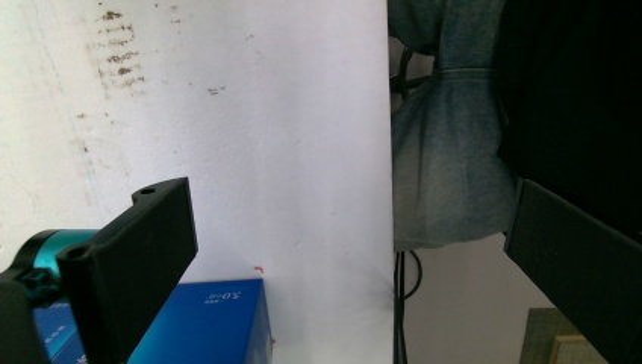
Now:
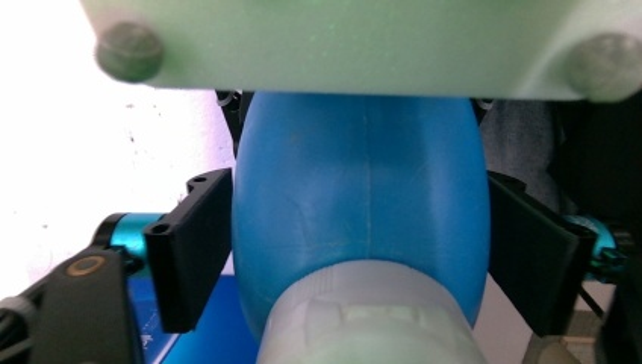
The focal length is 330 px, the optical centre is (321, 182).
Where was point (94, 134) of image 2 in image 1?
[46, 146]
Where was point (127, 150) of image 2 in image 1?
[82, 161]
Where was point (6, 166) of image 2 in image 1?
out of view
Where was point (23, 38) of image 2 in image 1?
out of view
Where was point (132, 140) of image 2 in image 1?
[86, 150]
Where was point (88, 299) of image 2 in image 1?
on the gripper
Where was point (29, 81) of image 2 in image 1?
out of view
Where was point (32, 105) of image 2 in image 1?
out of view
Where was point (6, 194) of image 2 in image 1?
out of view
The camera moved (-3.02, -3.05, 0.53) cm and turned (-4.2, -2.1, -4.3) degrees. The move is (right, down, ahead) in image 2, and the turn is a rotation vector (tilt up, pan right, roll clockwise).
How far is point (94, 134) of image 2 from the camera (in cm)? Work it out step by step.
Match in image 1: (46, 146)
Lens distortion: small
Corrected for the turn = (46, 146) rotated by (4.2, 2.1, 4.3) degrees = (67, 103)
Parallax in y = 103 - 134 = -31 px
Pixels from centre = 103 - 182 = -79 px
Depth = (focal length × move down - pixels from centre × move ahead) / parallax = (330 × (-3.05) - (-79) × 0.53) / (-31) = (-1006.5 - (-41.87)) / (-31) = -964.63 / (-31) = 31.1 cm
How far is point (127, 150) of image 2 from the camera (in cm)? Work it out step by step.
Match in image 1: (82, 161)
Lens distortion: small
Corrected for the turn = (82, 161) rotated by (4.2, 2.1, 4.3) degrees = (101, 120)
Parallax in y = 120 - 150 = -30 px
Pixels from centre = 120 - 182 = -62 px
Depth = (focal length × move down - pixels from centre × move ahead) / parallax = (330 × (-3.05) - (-62) × 0.53) / (-30) = (-1006.5 - (-32.86)) / (-30) = -973.64 / (-30) = 32.5 cm
